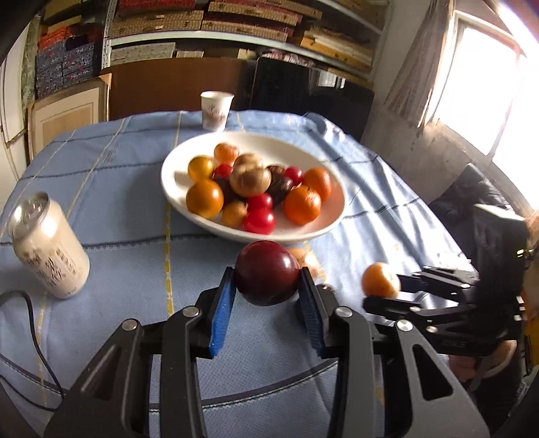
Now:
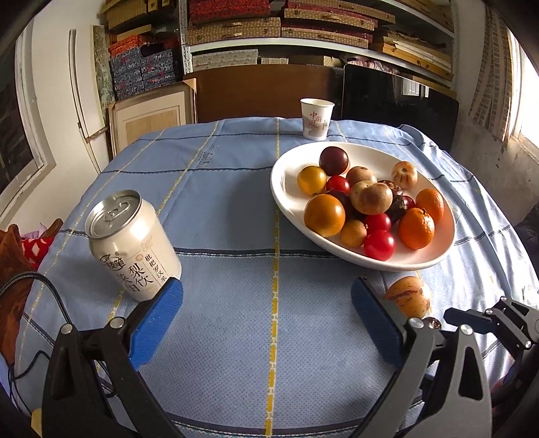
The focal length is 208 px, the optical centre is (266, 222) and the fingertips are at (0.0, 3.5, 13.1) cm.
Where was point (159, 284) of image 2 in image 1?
[71, 277]
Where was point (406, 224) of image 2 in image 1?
[290, 202]
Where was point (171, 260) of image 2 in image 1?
[79, 254]
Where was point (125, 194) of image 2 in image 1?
[37, 196]
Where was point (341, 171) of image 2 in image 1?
[229, 159]
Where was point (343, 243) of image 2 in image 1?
[225, 223]
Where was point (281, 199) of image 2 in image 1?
[169, 189]
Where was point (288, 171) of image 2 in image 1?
[179, 163]
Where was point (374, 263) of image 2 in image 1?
[255, 239]
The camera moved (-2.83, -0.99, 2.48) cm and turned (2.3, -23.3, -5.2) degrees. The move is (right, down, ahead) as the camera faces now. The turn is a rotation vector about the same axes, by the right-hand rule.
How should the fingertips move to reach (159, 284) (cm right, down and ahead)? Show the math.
Match in image 1: (71, 277)
Lens distortion: too large to triangulate
Depth ~ 15.1 cm
Right of the camera ~ -9.0 cm
Down from the camera ~ 5.2 cm
From the fingertips = (right, down, depth) - fingertips = (-9.0, 5.2, 15.1) - (0.0, 3.5, 13.1) = (-9.0, 1.7, 2.0) cm
Would the fingertips close on that exact spot? no
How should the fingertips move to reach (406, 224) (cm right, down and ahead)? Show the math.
Match in image 1: (290, 202)
Lens distortion: too large to triangulate
Depth ~ 18.3 cm
Right of the camera ~ 14.7 cm
Down from the camera ~ 0.3 cm
From the fingertips = (right, down, depth) - fingertips = (14.7, 0.3, 18.3) - (0.0, 3.5, 13.1) = (14.7, -3.2, 5.2) cm
Would the fingertips close on that exact spot? no
